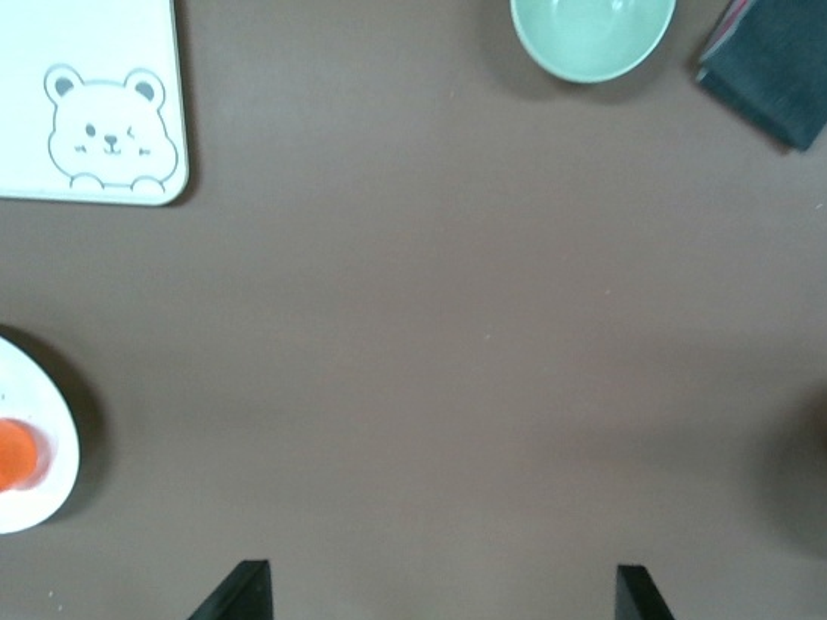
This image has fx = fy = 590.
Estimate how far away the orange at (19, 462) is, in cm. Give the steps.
True size ≈ 6.1 cm
Edge pixels: (19, 422), (19, 484)
Size in the image = 484 - 422 = 62 px
Depth = focal length · true size / size in the image = 590 · 6.1 / 62 = 58.0 cm
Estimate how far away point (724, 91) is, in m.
0.475
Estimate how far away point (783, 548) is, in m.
0.605
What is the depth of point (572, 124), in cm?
49.8
